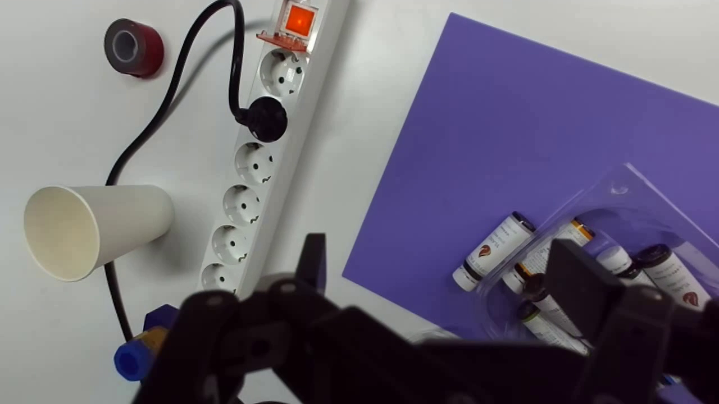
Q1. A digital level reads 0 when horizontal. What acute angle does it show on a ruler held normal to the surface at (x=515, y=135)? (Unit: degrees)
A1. 89

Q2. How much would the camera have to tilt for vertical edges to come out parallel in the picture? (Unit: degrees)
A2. 71

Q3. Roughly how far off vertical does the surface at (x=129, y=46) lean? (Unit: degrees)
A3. 86

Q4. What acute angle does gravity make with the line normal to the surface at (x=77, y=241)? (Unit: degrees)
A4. 5

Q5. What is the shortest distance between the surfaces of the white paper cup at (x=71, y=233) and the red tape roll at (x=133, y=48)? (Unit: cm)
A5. 10.4

